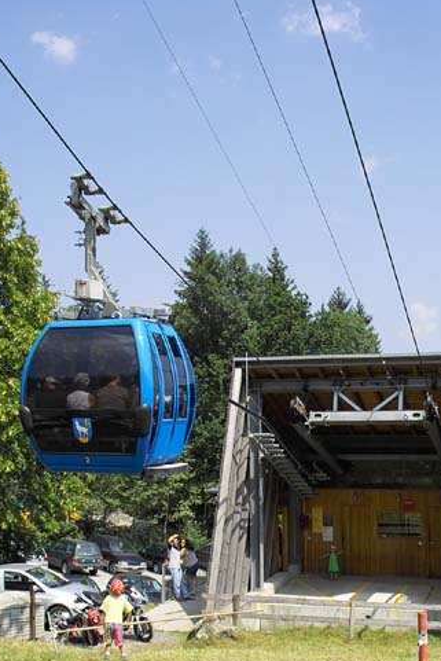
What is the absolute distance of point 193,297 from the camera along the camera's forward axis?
53326 mm

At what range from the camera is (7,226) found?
2547 cm

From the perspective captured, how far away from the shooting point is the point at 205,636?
18.2m

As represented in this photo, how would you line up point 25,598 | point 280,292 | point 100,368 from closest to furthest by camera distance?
point 100,368, point 25,598, point 280,292

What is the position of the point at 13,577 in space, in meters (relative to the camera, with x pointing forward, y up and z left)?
(19.30, -5.40, 4.52)

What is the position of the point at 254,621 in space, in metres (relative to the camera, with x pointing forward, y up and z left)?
(19.71, -6.54, -0.77)

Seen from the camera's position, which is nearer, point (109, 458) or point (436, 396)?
point (109, 458)

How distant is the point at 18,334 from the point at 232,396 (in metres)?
6.65

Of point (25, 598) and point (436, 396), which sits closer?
point (25, 598)

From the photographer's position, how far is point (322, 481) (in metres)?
28.0

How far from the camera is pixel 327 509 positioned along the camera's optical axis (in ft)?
91.9

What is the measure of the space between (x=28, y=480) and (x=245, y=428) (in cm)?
770

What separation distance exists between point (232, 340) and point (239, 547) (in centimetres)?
3125

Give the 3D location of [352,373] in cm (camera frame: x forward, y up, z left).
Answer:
(2202, -107, -330)

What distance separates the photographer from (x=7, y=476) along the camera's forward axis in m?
25.7

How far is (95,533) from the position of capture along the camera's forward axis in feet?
149

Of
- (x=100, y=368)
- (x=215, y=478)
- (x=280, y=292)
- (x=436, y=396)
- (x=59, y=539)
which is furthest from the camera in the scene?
(x=280, y=292)

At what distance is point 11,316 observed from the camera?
25.0 m

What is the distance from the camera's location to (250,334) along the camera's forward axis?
2020 inches

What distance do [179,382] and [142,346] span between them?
1229 mm

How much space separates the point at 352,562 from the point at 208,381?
73.0 feet

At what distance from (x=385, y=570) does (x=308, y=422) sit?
8.57m
